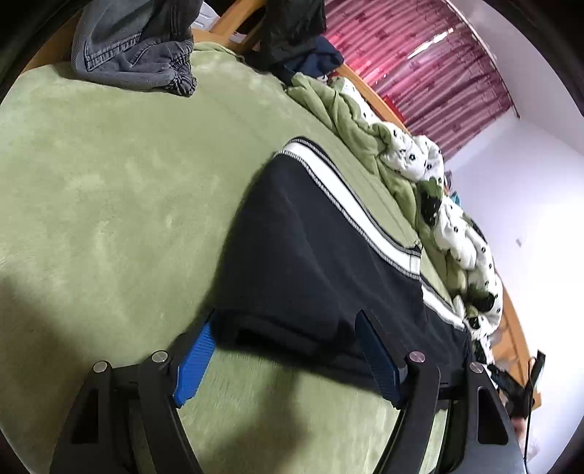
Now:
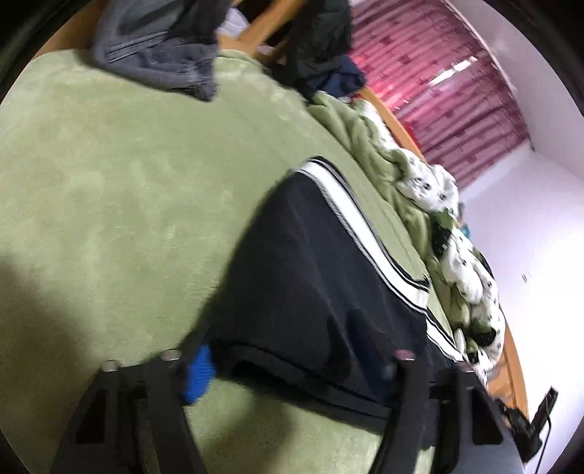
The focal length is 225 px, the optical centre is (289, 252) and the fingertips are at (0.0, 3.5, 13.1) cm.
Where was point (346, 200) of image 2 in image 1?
[331, 176]
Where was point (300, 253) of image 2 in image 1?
[290, 227]
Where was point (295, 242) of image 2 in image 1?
[285, 217]
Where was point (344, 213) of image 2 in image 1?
[330, 188]
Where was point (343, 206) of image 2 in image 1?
[329, 181]
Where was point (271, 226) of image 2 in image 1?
[261, 205]
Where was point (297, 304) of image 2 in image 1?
[291, 274]
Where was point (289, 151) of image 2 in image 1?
[272, 134]
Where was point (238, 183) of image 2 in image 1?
[226, 169]
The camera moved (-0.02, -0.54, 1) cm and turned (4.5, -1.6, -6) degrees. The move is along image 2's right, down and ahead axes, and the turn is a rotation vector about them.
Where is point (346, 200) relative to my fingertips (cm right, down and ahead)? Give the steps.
Match in image 1: (331, 176)
Lens distortion: small
Corrected for the turn = (331, 176) rotated by (-4.5, 1.6, 6) degrees = (343, 200)
Disparity in x = 343 - 346 = -3 px, too small to triangulate
Estimated depth ≈ 24.5 cm
Right of the camera ≈ 6.5 cm
Down from the camera ≈ -6.0 cm
Offset = (right, down, depth) - fingertips = (6.5, -6.0, 24.5) - (0.0, 3.5, 13.1) = (6.5, -9.5, 11.4) cm
Between the fingers? no
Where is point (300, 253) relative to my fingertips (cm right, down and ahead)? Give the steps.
Match in image 1: (290, 227)
Lens distortion: small
Corrected for the turn = (290, 227) rotated by (-4.5, 1.6, 6) degrees = (298, 245)
Disparity in y = 245 - 253 = -8 px, too small to triangulate
Estimated depth ≈ 13.7 cm
Right of the camera = (x - centre x) × depth / focal length = (300 - 289) × 13.7 / 225 = 0.7 cm
Down from the camera = (y - centre y) × depth / focal length = (253 - 252) × 13.7 / 225 = 0.1 cm
Offset = (right, down, depth) - fingertips = (0.7, 0.1, 13.7) - (0.0, 3.5, 13.1) = (0.7, -3.4, 0.6) cm
Between the fingers? no
